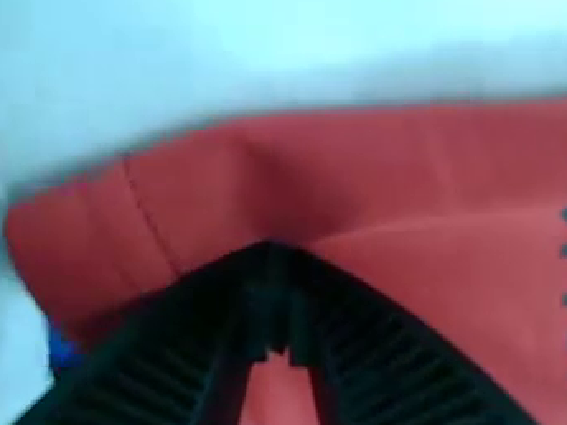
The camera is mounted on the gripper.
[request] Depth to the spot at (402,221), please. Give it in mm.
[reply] approx. 122 mm
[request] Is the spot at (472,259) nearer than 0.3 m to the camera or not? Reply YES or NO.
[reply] YES
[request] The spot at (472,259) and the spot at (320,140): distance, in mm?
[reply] approx. 36 mm
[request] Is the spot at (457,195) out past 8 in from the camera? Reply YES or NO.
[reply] NO
